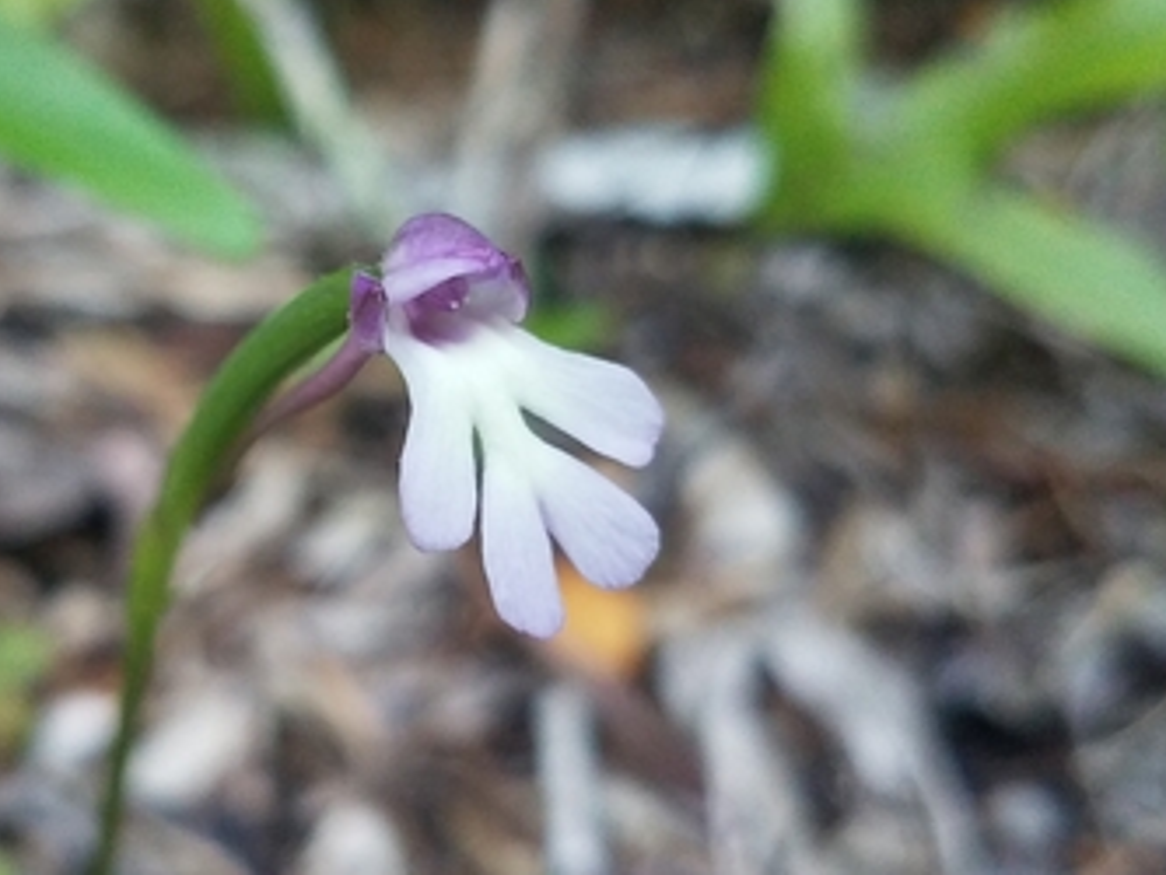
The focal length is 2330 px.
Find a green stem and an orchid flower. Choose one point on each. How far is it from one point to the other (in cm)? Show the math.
Green stem: at (194, 488), depth ≈ 10.6 cm
Orchid flower: at (495, 414), depth ≈ 9.7 cm
Difference in the image plane ≈ 1.4 cm
Depth difference = 10.6 − 9.7 = 0.9 cm
Distance = √(difference in the image plane² + depth difference²) = √(1.4² + 0.9²) = 1.7 cm
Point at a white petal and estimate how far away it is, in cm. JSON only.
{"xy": [435, 449], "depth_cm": 9.5}
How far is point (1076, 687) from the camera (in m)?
0.152
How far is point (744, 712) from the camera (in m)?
0.151
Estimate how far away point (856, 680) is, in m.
0.154
